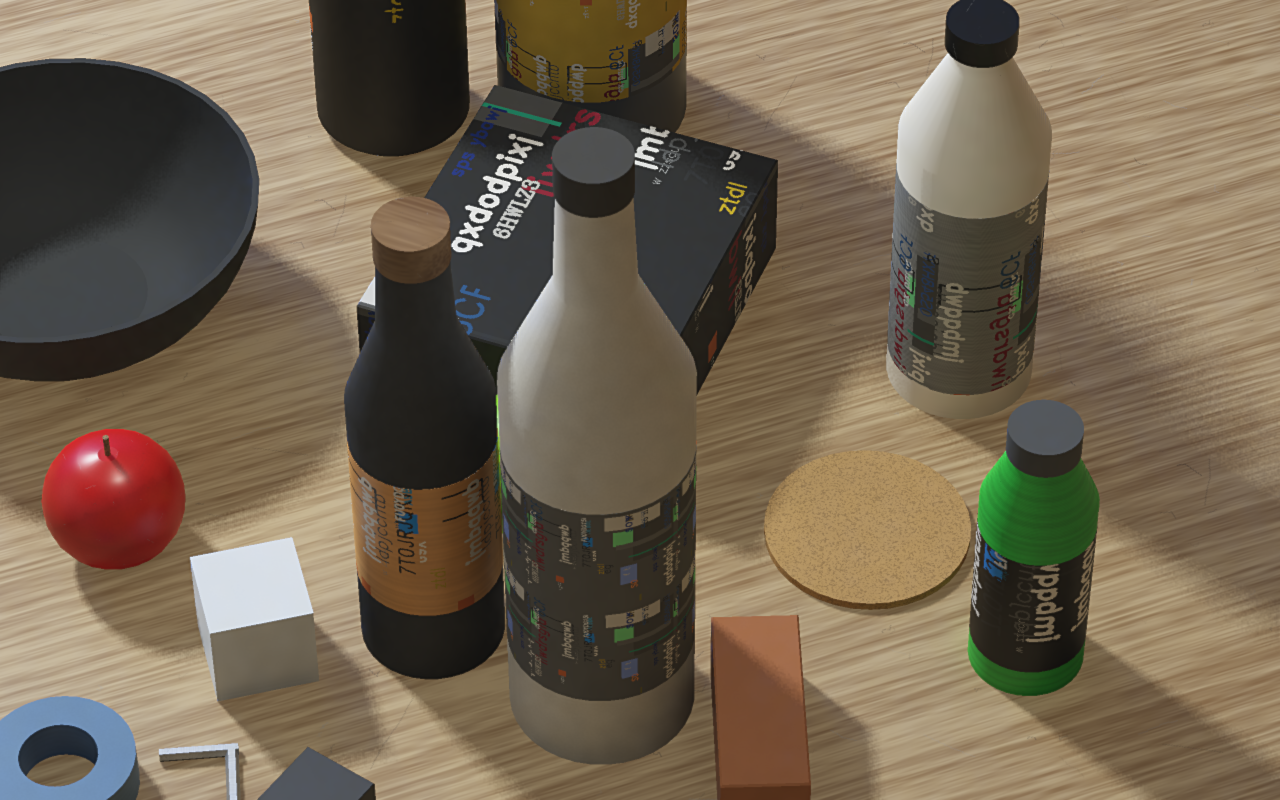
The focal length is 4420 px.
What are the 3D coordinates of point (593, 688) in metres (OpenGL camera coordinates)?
(-0.018, -0.114, -1.754)

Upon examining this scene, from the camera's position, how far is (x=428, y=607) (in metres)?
1.79

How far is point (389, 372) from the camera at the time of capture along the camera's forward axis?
1709 mm

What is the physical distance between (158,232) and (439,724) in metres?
0.31

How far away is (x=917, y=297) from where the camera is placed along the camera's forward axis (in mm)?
1880

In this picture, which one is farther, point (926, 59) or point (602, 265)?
point (926, 59)

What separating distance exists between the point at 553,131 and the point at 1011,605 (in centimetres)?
33.6

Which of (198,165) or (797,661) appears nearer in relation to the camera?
(797,661)

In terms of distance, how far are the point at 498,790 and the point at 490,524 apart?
10.7cm

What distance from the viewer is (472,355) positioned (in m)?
1.72

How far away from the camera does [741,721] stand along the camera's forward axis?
1.76 m

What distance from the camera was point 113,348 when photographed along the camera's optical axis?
6.165 feet

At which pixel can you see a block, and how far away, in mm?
[255,619], 1787 mm

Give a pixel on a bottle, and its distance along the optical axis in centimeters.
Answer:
[423,461], 172.6 centimeters

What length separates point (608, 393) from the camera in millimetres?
1646

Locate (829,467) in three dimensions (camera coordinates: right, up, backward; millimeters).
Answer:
(81, -29, -1897)

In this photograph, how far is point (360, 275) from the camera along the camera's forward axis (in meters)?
1.99

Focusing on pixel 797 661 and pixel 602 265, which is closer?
pixel 602 265

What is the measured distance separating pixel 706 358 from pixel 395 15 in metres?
0.21
